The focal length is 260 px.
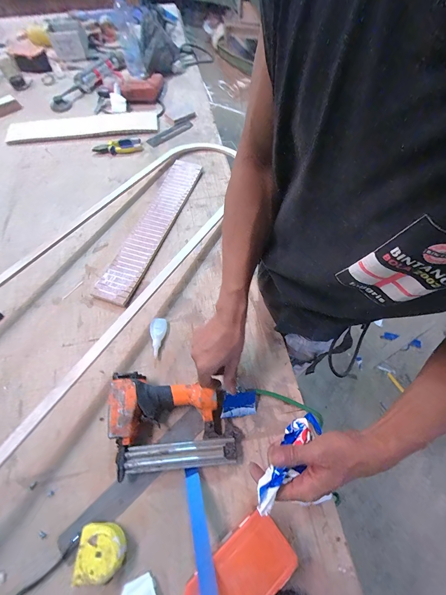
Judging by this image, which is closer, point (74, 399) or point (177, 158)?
point (74, 399)

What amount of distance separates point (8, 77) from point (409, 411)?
4.983ft

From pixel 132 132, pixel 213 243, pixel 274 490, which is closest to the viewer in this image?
pixel 274 490

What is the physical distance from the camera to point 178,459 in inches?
17.35

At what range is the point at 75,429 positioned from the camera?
1.575 ft

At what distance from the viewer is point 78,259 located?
65.3 cm

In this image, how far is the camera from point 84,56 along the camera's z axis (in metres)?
1.032

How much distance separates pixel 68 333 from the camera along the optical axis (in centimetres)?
56.2

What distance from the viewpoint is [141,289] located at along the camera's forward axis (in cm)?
61.8

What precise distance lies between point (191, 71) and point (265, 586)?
1503 millimetres

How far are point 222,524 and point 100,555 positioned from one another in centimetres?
18.3

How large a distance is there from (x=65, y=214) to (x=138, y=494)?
0.769 m

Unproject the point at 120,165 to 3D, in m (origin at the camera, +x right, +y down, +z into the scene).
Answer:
(-0.321, -0.415, 0.812)

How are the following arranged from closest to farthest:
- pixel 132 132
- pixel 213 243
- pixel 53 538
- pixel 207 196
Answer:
1. pixel 53 538
2. pixel 213 243
3. pixel 207 196
4. pixel 132 132

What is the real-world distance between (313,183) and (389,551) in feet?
4.615

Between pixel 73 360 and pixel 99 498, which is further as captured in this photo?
pixel 73 360

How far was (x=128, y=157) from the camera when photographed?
2.720 ft

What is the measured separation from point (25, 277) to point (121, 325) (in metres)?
0.309

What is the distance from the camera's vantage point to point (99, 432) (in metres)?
0.482

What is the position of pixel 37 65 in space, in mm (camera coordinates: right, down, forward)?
(-705, -883, 988)

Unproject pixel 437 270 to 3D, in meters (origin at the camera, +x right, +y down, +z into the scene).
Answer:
(0.177, -0.022, 0.215)

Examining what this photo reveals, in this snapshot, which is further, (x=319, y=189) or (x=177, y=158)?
(x=177, y=158)

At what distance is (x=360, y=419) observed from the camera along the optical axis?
1.209m
